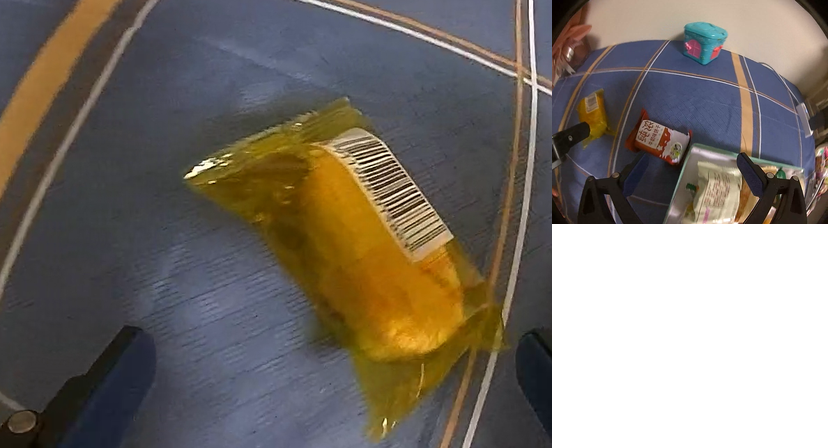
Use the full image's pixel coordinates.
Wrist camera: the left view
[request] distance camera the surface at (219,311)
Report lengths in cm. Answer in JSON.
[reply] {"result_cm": 15.3}
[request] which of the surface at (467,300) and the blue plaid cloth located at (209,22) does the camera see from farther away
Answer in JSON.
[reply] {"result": "blue plaid cloth located at (209,22)"}
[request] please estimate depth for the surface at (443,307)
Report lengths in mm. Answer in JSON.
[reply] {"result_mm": 120}
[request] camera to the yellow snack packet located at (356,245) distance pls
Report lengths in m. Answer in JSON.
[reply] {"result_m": 0.121}
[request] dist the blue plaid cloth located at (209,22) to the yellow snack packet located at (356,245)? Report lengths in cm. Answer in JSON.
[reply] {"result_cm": 13.6}
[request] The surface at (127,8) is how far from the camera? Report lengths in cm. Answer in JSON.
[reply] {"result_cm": 19.2}
